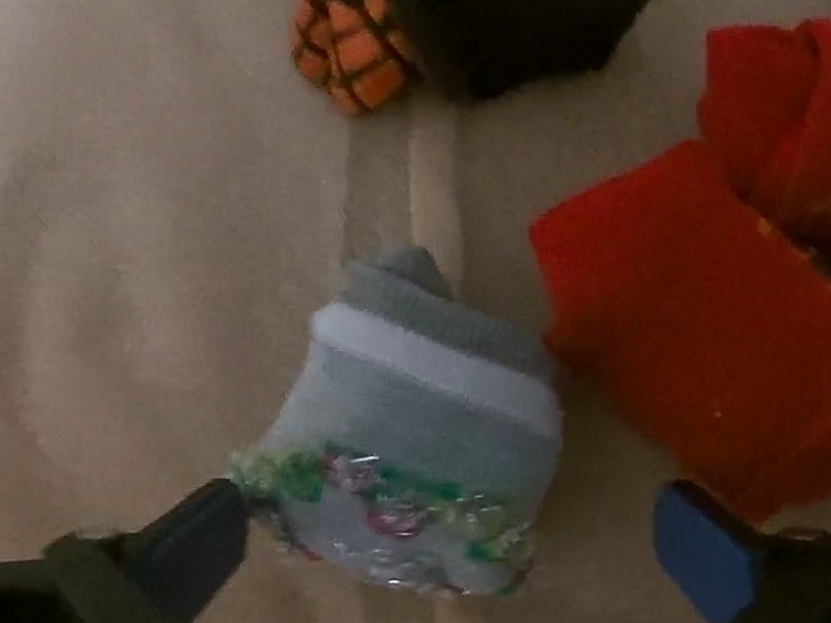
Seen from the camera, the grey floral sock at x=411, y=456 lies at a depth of 13.3 centimetres.
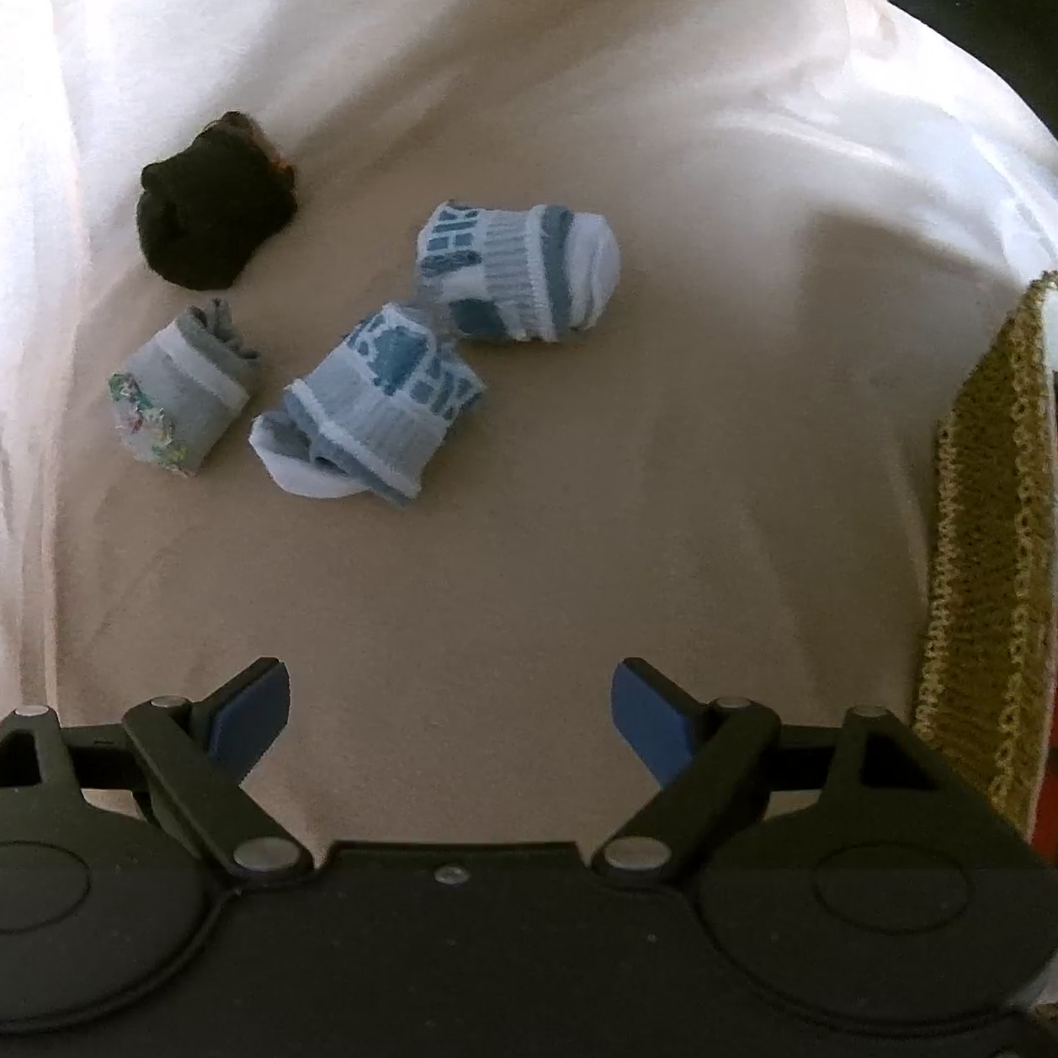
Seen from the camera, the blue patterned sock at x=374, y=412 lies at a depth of 19.5 centimetres.
